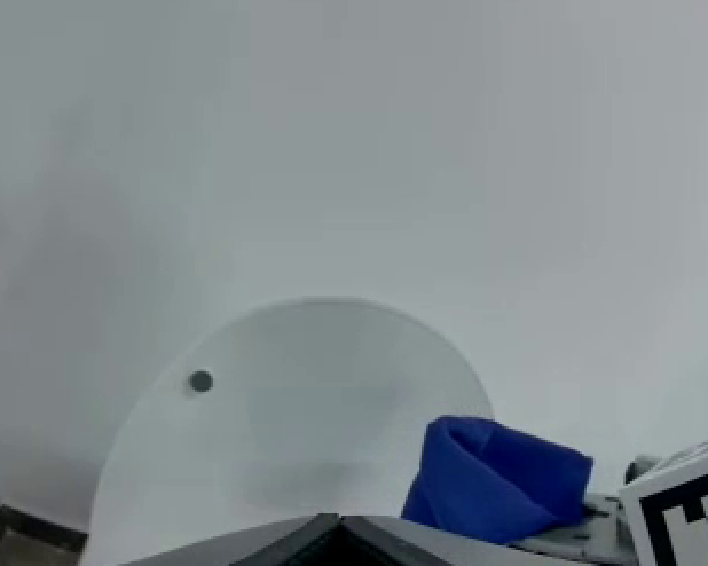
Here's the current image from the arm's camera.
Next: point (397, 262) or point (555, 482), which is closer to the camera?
point (555, 482)
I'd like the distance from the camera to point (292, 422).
0.266 m
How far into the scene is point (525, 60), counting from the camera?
0.574 m
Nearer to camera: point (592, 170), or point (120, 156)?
point (120, 156)
